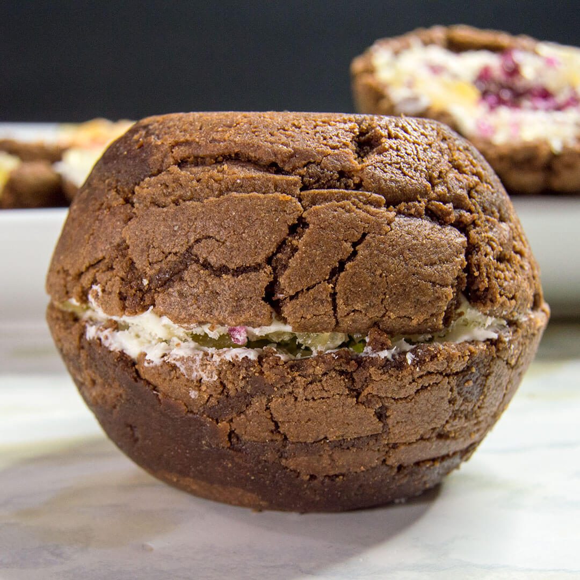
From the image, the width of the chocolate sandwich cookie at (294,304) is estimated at 7 cm.
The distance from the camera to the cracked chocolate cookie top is 16 cm.
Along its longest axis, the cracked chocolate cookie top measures 6 cm.
